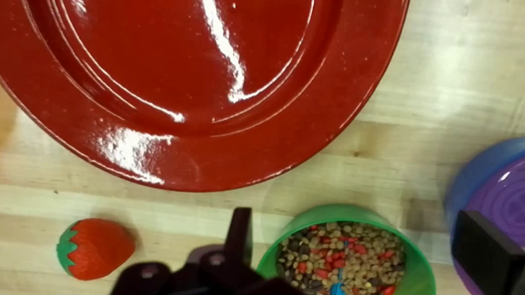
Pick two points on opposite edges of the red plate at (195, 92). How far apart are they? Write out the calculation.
Real size ~ 22.1 cm
Edge pixels: (13, 95), (369, 95)
Size in pixels = 369 - 13 = 356 px
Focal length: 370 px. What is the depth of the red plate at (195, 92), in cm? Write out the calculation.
Distance from the camera = focal length * real size / size in pixels = 370 * 22.1 / 356 = 23.0 cm
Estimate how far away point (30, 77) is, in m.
0.233
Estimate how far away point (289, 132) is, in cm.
23.8
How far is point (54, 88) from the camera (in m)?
0.237
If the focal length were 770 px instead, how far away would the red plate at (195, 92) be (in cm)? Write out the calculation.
Distance from the camera = focal length * real size / size in pixels = 770 * 22.1 / 356 = 47.8 cm
